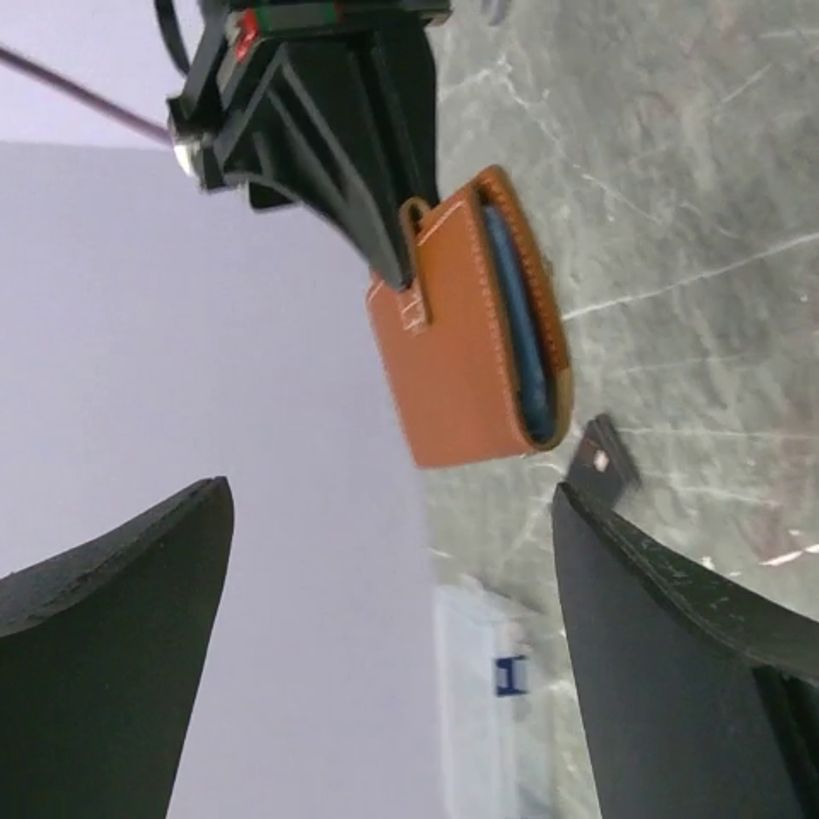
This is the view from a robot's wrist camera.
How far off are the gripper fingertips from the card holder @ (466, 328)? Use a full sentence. The gap between the jaw tips and the card holder is about 7.4 cm.
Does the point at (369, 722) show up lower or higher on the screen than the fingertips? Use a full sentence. The point at (369, 722) is lower in the image.
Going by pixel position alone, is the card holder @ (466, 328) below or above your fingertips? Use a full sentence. In the image, the card holder @ (466, 328) is above the fingertips.
